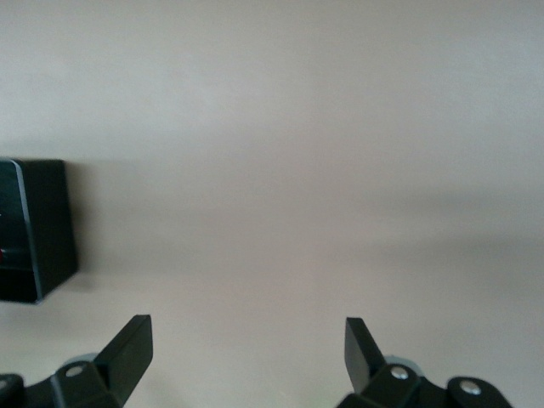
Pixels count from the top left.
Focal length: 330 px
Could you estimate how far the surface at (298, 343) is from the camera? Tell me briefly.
The surface at (298, 343) sits about 60.7 cm away.
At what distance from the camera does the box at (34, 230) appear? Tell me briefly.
Maybe 51.4 cm.
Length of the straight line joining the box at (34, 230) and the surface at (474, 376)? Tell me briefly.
Around 77.9 cm.
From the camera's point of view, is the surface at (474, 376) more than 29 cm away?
Yep
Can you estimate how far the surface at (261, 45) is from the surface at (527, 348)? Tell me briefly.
~66.4 cm
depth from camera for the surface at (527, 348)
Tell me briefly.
Around 55.2 cm.
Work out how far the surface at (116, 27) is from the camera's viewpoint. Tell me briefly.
That's 52.7 cm.
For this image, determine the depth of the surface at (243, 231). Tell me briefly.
Looks like 57.4 cm.
